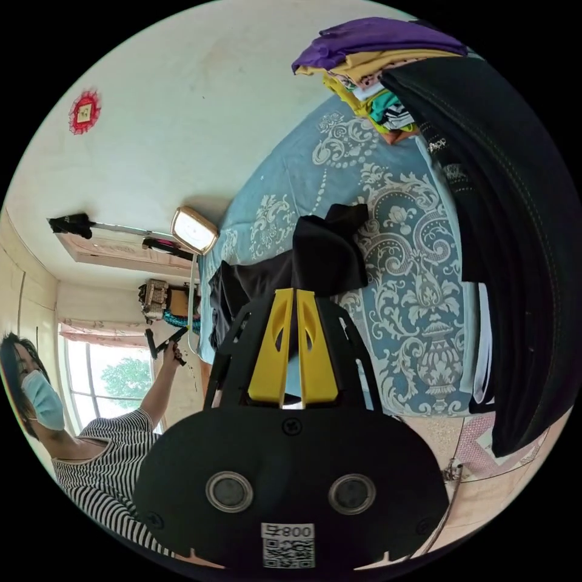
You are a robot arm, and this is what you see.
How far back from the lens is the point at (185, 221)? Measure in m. 1.048
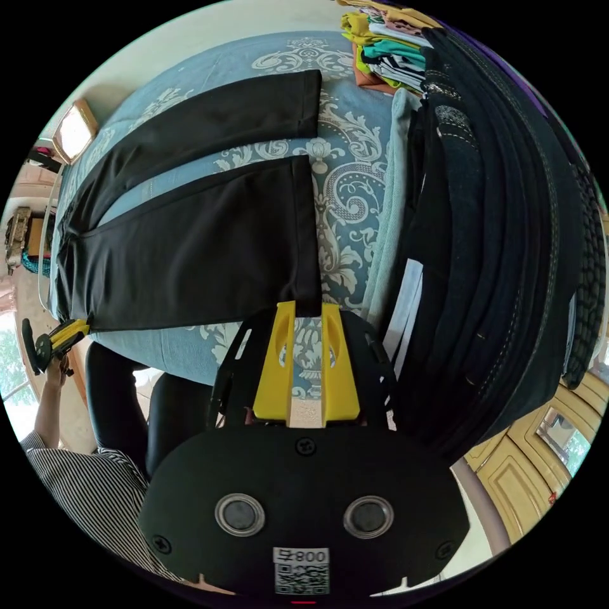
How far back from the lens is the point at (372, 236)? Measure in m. 0.207
